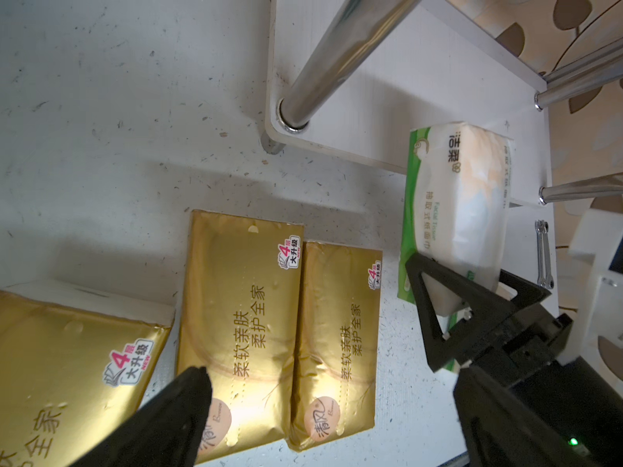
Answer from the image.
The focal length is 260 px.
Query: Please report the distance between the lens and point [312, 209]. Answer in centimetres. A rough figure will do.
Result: around 30 cm
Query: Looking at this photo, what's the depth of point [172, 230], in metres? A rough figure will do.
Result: around 0.24 m
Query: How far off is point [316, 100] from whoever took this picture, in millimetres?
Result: around 186 mm
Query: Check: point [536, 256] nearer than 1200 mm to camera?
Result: yep
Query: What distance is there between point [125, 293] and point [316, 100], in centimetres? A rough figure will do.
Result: around 21 cm
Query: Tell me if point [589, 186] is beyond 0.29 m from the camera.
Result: yep
